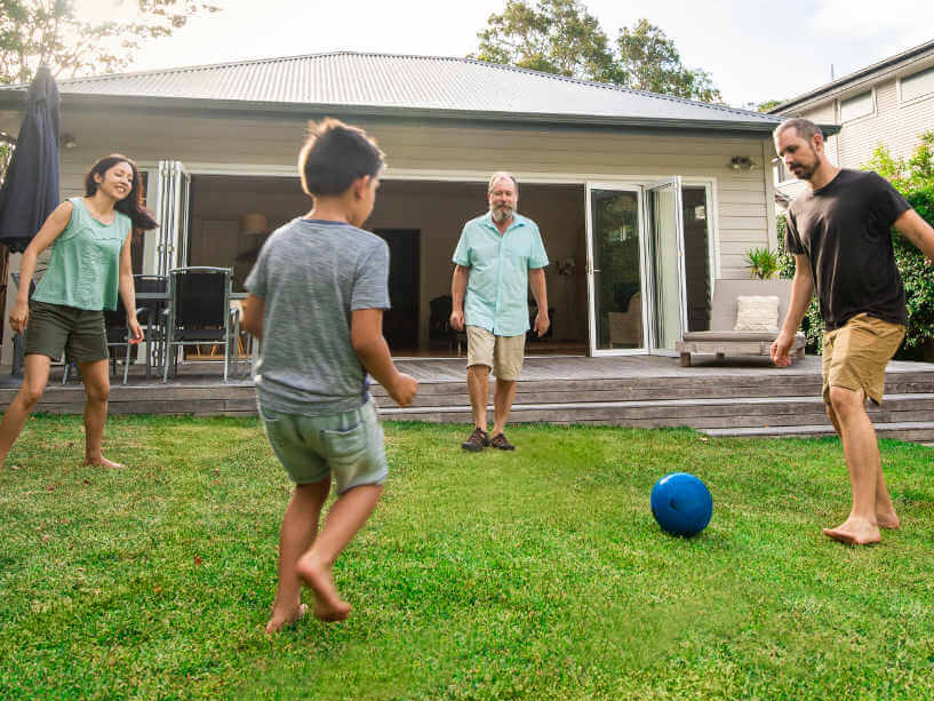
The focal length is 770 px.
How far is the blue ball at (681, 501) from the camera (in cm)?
267.6
